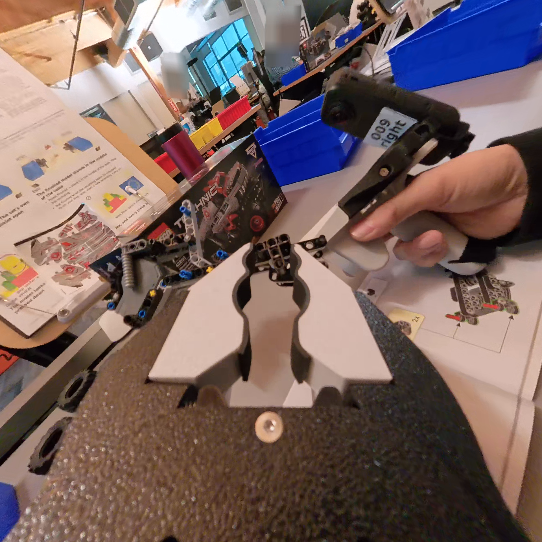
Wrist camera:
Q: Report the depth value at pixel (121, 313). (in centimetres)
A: 17.5
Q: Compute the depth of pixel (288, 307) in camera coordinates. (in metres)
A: 0.272
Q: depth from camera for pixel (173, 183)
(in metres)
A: 0.423
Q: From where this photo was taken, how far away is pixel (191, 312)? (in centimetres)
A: 8.5
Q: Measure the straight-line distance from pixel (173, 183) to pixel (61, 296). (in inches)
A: 9.9
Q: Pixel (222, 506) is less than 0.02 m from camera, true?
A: no
